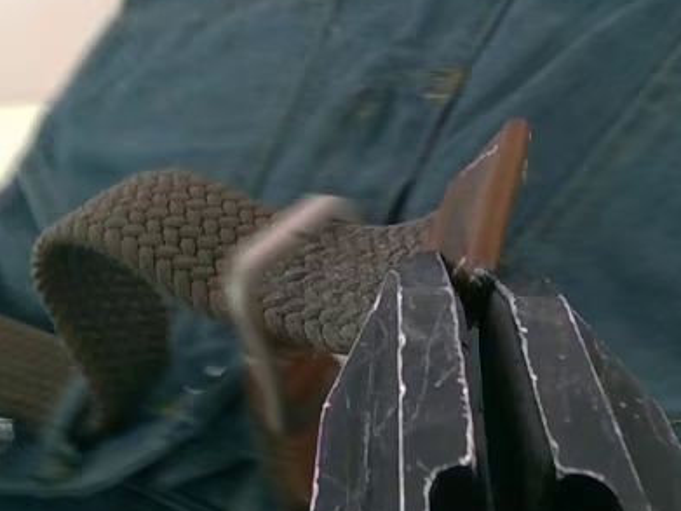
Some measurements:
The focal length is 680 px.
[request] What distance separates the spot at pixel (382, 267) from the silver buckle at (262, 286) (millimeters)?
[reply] Approx. 24 millimeters
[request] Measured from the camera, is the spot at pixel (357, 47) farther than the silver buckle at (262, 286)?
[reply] Yep
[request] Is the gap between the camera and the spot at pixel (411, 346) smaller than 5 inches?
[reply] Yep
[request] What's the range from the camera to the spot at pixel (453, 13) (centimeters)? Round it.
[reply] Approx. 27 centimeters
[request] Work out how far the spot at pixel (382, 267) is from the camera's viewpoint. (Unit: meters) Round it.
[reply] Approx. 0.13 meters
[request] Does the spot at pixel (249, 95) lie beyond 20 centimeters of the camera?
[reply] Yep
